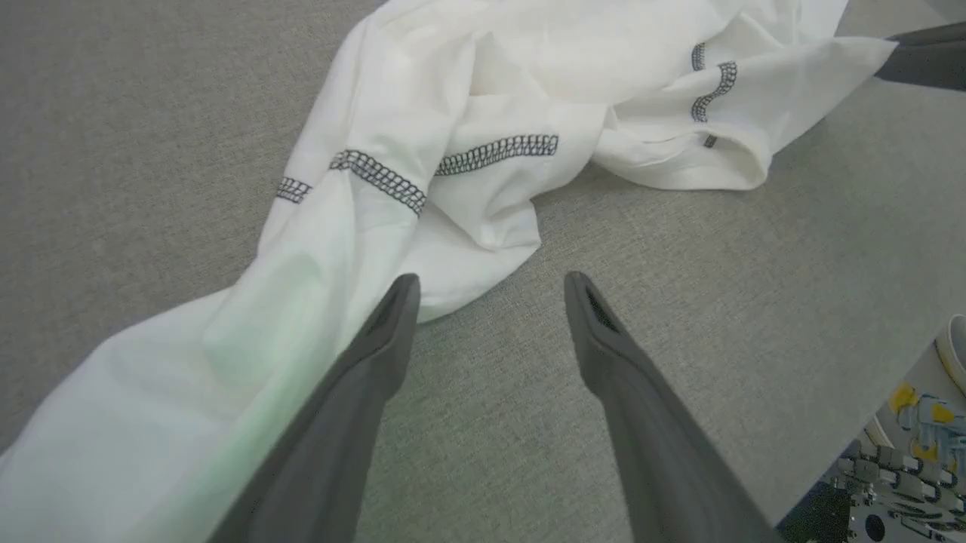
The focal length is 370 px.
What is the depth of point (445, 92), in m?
0.13
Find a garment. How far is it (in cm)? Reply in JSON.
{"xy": [487, 93], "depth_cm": 14.5}
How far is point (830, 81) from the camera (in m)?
0.18
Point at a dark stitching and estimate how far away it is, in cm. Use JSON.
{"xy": [353, 161], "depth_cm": 11.5}
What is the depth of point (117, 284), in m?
0.13
